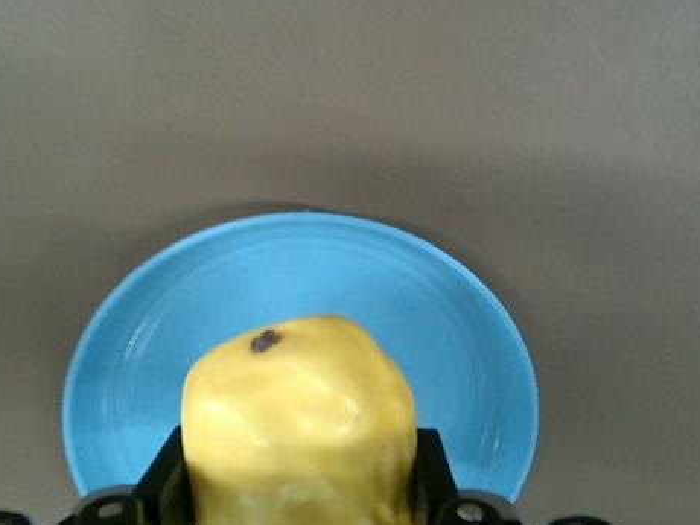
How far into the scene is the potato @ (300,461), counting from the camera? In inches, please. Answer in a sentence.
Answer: The z-distance from the camera to the potato @ (300,461) is 5.2in.
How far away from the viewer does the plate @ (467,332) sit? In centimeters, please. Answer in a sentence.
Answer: The distance between the lens and the plate @ (467,332) is 24.5cm.
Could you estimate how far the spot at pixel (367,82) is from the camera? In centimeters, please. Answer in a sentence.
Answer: The z-distance from the camera to the spot at pixel (367,82) is 22.4cm.
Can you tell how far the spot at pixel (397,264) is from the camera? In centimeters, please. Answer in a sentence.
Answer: Measured from the camera, the spot at pixel (397,264) is 23.6cm away.
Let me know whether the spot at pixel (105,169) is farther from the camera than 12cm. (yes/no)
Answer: Yes
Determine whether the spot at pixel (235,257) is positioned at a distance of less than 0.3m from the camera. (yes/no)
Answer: Yes
